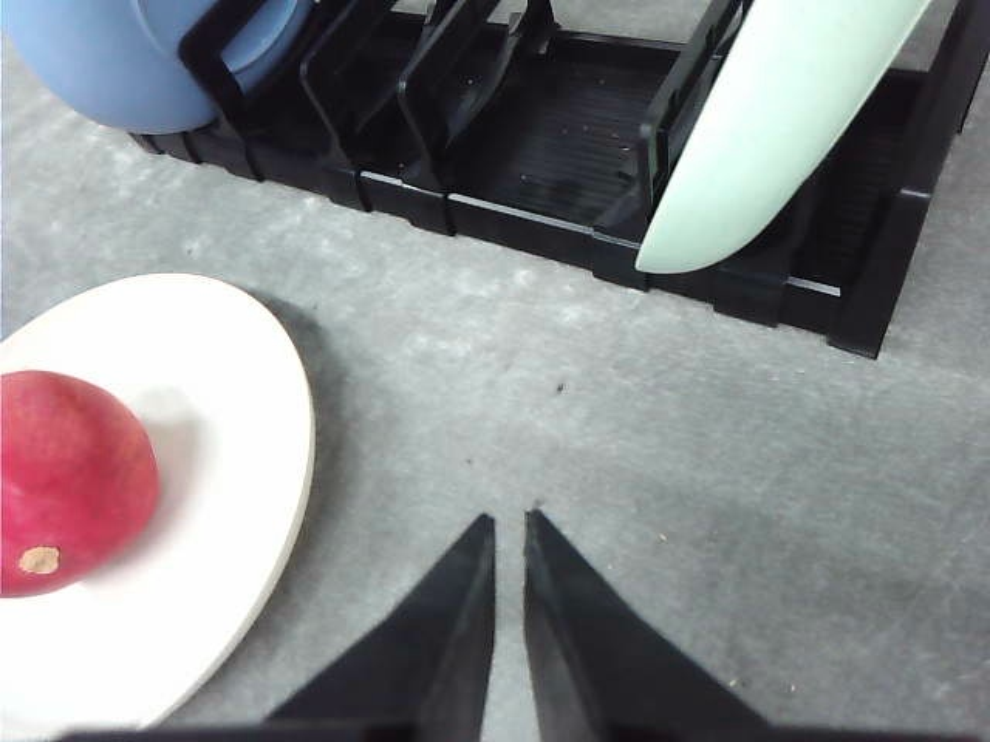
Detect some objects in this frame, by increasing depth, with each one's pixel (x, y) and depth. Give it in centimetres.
1. white plate: [795, 74]; 12.9 cm
2. red apple: [79, 470]; 23.1 cm
3. blue bowl: [115, 62]; 28.2 cm
4. white plate: [218, 387]; 30.6 cm
5. black dish rack: [526, 133]; 31.9 cm

